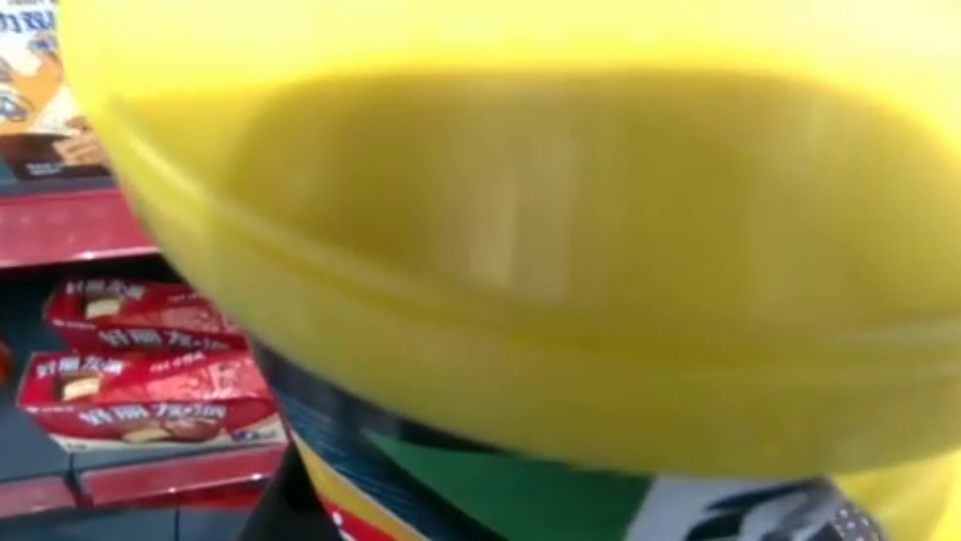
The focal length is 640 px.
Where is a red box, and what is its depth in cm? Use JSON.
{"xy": [110, 314], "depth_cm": 60.9}
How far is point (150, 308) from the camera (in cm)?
61.6
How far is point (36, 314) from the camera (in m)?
0.68
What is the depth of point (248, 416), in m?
0.67
